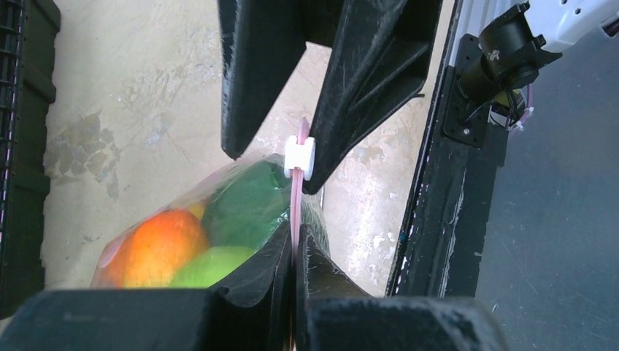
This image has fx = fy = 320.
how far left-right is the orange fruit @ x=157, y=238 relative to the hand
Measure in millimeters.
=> left by 98 mm
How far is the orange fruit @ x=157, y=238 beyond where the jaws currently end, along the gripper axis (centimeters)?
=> 2.9 cm
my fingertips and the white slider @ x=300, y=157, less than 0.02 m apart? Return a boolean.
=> false
